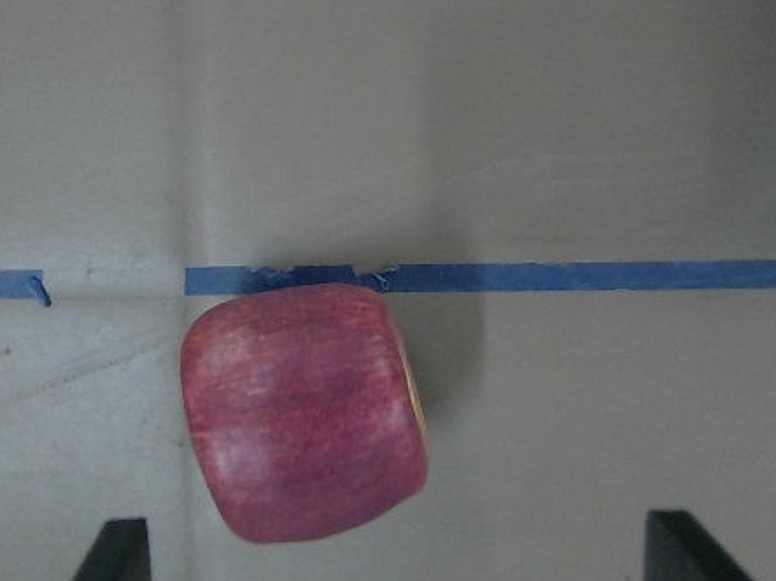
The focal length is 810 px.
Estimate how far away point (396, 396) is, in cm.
22.5
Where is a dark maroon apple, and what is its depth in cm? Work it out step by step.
Position in the image: (305, 424)
Edge pixels: (270, 293), (335, 533)
Size in the image = √((335 - 270)² + (533 - 293)²) = 249 px
Physical size ≈ 7.1 cm
Depth = focal length · physical size / size in the image = 810 · 7.1 / 249 = 23.1 cm
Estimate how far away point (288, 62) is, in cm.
28.0
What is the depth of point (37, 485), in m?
0.296
